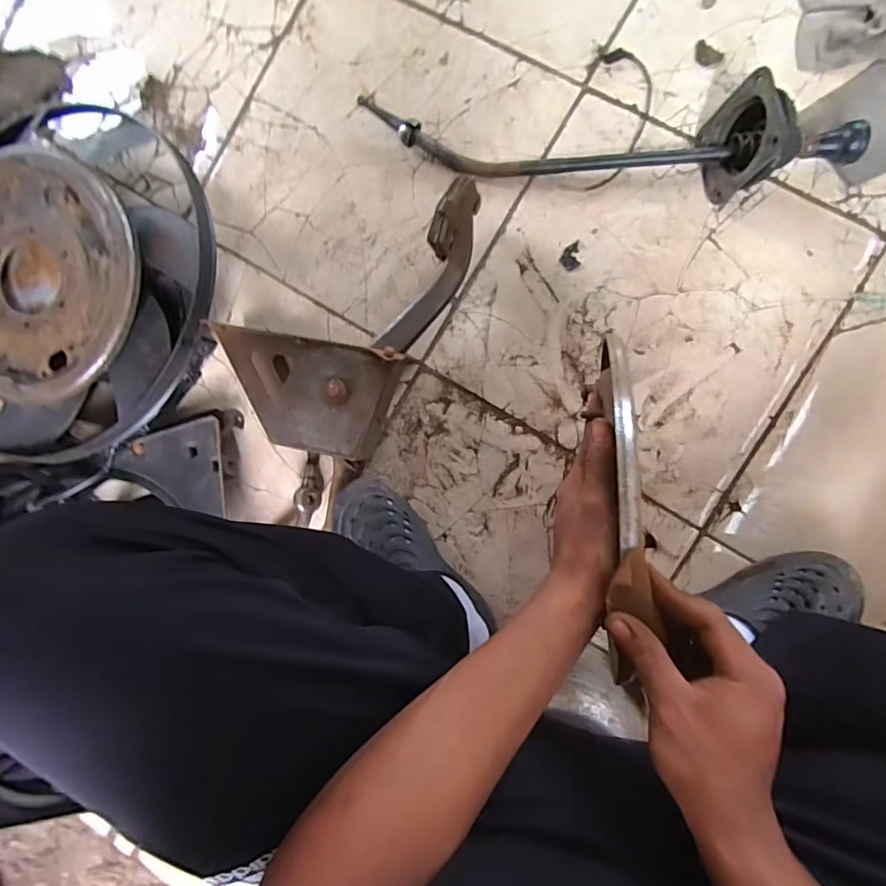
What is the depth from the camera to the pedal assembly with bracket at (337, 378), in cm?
62.9
